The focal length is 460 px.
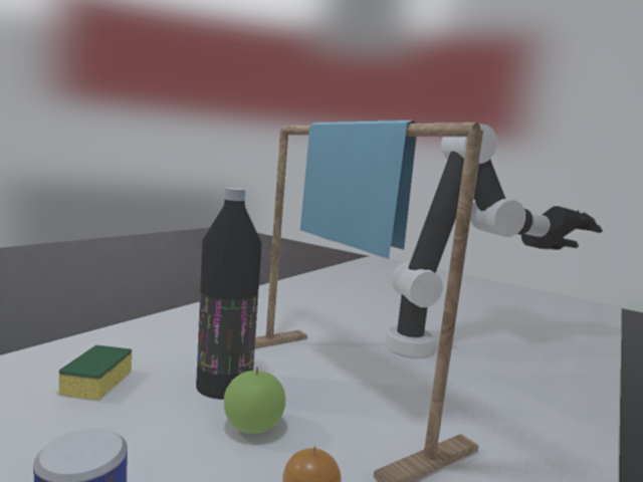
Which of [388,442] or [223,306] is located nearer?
[388,442]

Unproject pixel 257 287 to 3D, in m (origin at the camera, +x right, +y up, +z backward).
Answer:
(-0.096, -0.070, -0.691)

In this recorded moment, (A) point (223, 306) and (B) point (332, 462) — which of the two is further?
(A) point (223, 306)

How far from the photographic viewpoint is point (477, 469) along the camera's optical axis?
0.575 meters

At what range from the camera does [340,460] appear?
56.9 cm

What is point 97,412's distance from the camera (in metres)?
0.625

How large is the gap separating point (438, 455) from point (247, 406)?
0.248 m

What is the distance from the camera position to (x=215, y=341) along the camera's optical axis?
0.669 meters

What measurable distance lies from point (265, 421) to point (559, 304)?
3.673 feet

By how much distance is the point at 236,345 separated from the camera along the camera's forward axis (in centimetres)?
67.5

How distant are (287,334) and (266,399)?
0.342 m

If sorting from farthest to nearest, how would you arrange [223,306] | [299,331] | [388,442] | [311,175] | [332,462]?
[299,331] → [311,175] → [223,306] → [388,442] → [332,462]

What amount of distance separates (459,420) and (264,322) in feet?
1.557

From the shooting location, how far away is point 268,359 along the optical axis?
2.728 feet

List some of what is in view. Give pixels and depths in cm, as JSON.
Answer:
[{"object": "sponge", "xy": [94, 372], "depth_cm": 65.3}, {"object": "bottle", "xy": [228, 297], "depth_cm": 65.7}]

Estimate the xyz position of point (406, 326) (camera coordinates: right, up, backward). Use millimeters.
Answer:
(168, -170, -908)

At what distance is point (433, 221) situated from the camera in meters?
0.883

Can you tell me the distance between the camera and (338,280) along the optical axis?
1431 mm
